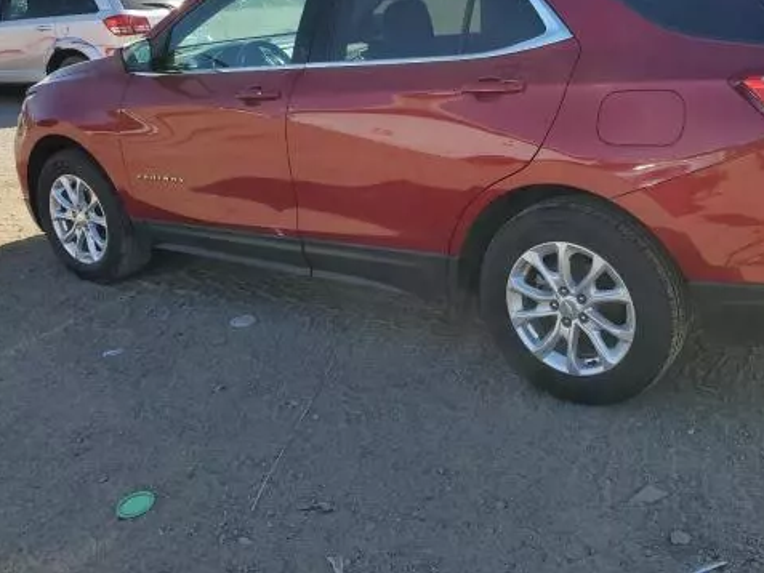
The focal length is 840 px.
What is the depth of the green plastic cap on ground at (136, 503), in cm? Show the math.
Endpoints: (115, 511), (156, 498)
Real size ~ 14.0 cm
Size in the image = sqrt((156 - 115)**2 + (511 - 498)**2) = 43 px
Depth = focal length * real size / size in the image = 840 * 14.0 / 43 = 273.5 cm
